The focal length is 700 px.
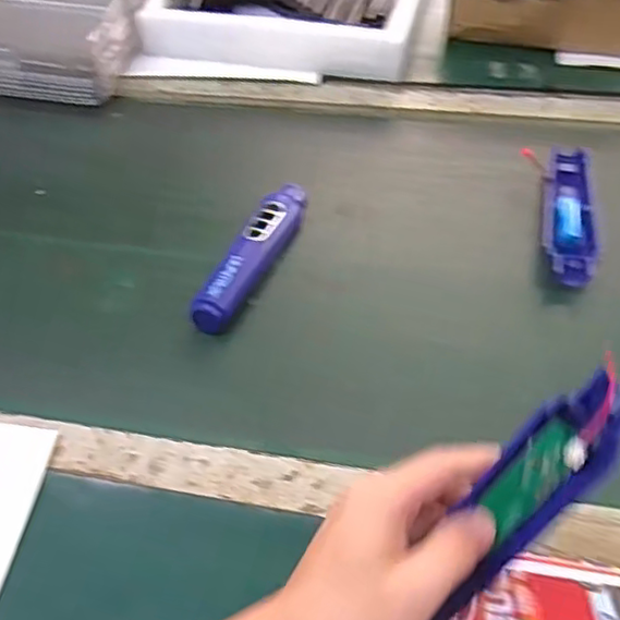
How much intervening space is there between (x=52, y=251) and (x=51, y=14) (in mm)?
389

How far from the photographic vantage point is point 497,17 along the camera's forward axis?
766 millimetres

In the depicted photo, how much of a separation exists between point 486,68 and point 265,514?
0.554 meters

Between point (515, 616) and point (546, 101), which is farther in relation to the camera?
point (546, 101)

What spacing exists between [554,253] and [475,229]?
0.244 feet

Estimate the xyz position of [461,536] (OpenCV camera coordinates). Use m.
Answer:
(0.067, 0.104, 0.320)

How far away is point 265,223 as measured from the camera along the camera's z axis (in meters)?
0.581

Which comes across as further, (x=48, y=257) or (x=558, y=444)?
(x=48, y=257)

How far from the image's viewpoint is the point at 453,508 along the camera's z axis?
33.4cm

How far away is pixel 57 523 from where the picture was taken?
415 millimetres

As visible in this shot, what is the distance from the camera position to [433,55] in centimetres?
82.1

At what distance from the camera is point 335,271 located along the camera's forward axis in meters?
0.588

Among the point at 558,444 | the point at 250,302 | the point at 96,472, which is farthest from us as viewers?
the point at 250,302

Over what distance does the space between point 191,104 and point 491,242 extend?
13.16 inches

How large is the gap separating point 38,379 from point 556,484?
43.3cm

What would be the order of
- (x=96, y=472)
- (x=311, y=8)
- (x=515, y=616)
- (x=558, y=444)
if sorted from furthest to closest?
(x=311, y=8), (x=96, y=472), (x=515, y=616), (x=558, y=444)

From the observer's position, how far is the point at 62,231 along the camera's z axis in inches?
24.49

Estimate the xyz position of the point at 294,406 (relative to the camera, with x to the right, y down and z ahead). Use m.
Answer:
(-0.014, 0.078, 0.549)

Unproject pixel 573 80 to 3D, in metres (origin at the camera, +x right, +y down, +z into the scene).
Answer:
(0.261, -0.229, 0.761)

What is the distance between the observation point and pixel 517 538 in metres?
0.331

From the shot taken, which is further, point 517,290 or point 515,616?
point 517,290

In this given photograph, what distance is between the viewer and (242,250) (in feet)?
1.834

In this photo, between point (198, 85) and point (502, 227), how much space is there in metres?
0.351
